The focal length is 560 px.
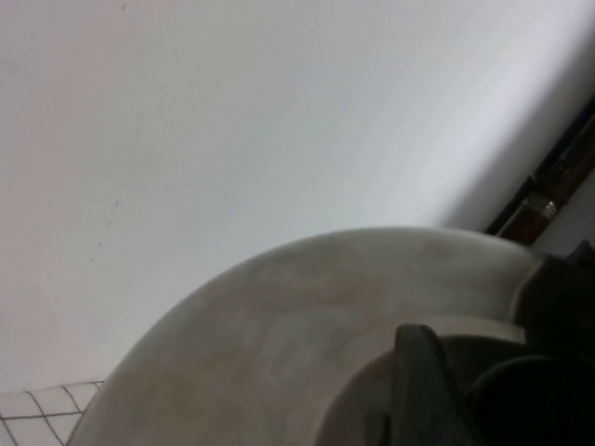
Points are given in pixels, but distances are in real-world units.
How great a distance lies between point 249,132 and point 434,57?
0.711 feet

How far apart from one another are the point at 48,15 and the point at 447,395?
279 mm

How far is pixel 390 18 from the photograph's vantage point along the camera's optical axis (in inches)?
18.10

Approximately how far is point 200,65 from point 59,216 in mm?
130

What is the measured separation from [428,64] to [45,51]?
1.172ft

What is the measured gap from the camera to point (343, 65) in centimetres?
45.6

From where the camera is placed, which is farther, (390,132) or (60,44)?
(390,132)

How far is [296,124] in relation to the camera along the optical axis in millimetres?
460

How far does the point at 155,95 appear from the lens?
13.73 inches

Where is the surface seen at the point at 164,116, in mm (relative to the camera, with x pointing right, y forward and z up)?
(-83, 362, 73)

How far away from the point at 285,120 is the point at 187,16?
0.134 meters

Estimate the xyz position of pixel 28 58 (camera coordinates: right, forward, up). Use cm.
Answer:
(-13.5, 28.7, 8.8)

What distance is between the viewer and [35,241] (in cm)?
35.5

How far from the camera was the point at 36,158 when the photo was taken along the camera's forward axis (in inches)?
12.66

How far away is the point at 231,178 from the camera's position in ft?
1.447

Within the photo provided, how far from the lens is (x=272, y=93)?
0.422 m

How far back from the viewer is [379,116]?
53.1 centimetres

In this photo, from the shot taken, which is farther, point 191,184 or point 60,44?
point 191,184

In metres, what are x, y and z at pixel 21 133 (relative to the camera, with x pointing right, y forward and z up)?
(-0.148, 0.308, 0.053)

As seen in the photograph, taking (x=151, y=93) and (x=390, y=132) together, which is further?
(x=390, y=132)

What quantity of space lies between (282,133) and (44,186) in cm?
19.0
